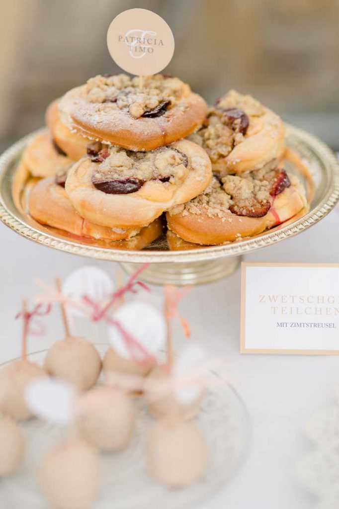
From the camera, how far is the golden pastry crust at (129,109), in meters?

~0.672 m

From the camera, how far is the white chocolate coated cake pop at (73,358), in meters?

~0.550 m

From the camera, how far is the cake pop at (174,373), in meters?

~0.512 m

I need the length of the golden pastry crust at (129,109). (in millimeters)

~120 mm

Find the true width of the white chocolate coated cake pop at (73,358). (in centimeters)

~3.5 cm

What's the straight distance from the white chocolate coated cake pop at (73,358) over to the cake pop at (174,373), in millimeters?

~77 mm

